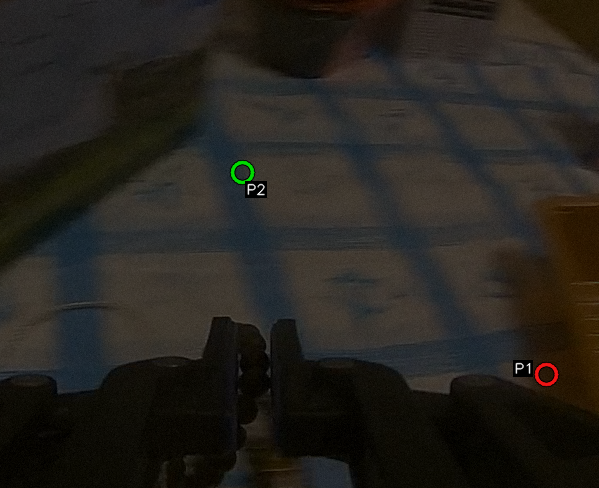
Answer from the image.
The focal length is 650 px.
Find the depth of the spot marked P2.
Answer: Roughly 0.482m
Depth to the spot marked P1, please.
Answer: Roughly 0.395m
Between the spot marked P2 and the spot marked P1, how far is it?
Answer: Roughly 0.263m
